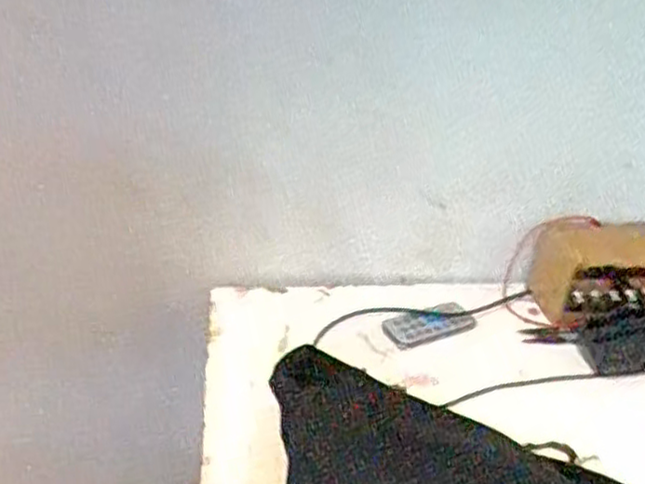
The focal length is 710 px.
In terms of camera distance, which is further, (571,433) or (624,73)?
(624,73)

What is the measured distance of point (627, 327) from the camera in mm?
627

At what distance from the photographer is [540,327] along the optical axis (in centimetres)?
63.4

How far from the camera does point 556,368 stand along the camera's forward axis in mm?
587

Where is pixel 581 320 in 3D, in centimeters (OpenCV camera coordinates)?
(23.1, 7.0, 62.3)

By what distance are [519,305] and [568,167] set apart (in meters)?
0.136

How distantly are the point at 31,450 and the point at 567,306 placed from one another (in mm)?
446

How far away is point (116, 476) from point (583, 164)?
18.66 inches

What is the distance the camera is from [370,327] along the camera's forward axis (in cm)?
62.7

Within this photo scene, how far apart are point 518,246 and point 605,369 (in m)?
0.140

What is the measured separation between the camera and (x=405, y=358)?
0.611m

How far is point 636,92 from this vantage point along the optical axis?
0.611 metres

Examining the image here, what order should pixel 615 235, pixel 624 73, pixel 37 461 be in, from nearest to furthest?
1. pixel 37 461
2. pixel 624 73
3. pixel 615 235

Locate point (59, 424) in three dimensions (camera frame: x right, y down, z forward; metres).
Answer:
(-0.149, 0.103, 0.407)

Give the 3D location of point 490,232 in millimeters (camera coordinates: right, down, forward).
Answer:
(165, -10, 686)

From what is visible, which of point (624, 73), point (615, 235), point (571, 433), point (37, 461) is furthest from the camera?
point (615, 235)

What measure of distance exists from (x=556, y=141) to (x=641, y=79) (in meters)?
0.088

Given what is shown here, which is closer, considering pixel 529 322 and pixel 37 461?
pixel 37 461

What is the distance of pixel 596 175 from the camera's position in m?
0.656

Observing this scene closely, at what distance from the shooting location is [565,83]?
1.924ft

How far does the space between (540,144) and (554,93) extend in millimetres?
52

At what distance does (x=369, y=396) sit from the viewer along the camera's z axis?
0.490 metres

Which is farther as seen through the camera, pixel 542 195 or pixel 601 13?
pixel 542 195
